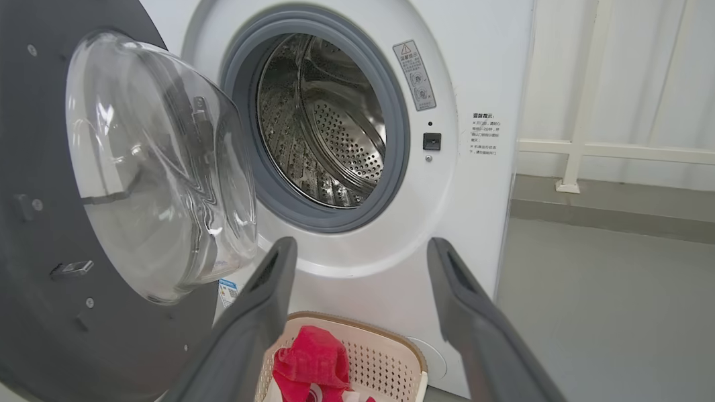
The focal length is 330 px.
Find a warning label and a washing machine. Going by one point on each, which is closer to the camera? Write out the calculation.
Warning label: pixel (407, 54), depth ~ 39.1 cm
Washing machine: pixel (335, 98), depth ~ 85.8 cm
Depths: 39.1 < 85.8
Closer: warning label
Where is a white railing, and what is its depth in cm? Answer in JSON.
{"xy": [580, 149], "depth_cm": 111.2}
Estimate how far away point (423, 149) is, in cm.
43.3
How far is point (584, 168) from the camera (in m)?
1.237
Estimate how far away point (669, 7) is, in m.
0.917
